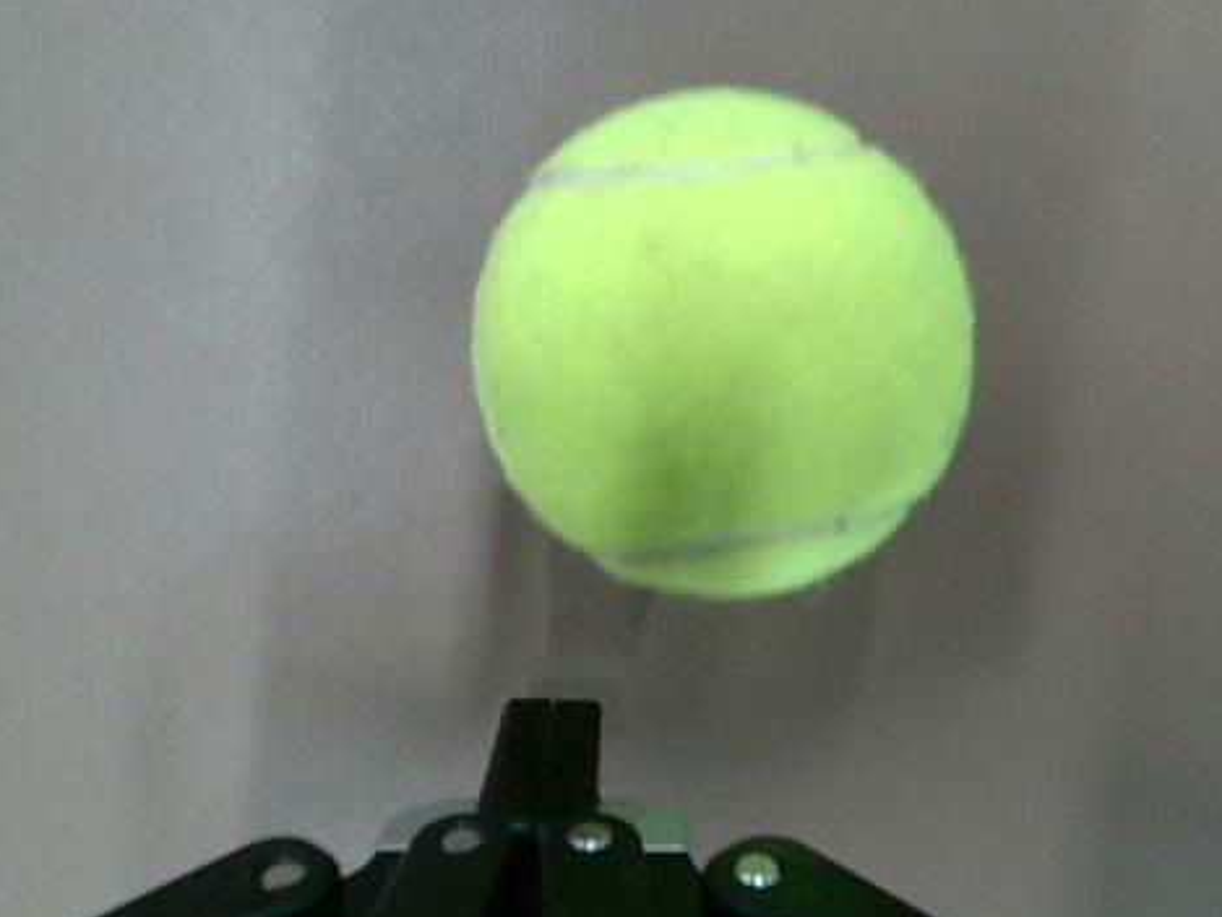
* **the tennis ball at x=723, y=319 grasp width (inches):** 2.2
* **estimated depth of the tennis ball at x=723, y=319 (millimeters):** 106
